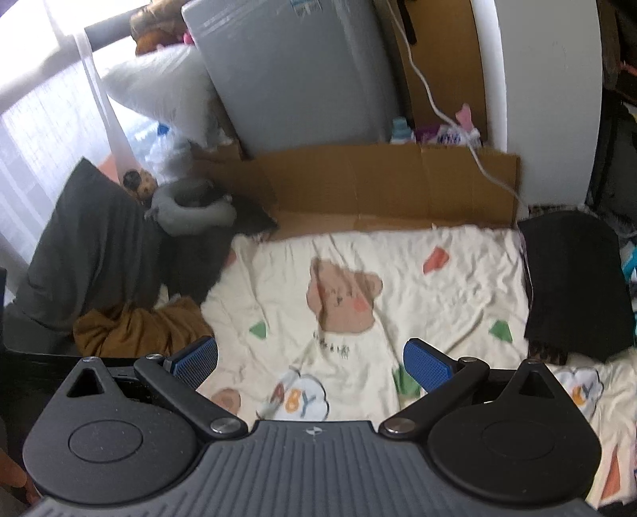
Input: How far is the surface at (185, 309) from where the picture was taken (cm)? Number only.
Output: 78.3
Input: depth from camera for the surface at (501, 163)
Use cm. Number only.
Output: 54.4
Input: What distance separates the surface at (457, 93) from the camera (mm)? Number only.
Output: 742
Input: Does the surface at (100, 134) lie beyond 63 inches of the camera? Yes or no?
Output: No
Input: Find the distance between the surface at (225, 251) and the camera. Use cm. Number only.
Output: 85.5
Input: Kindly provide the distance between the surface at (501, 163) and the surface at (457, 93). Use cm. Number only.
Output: 37.3
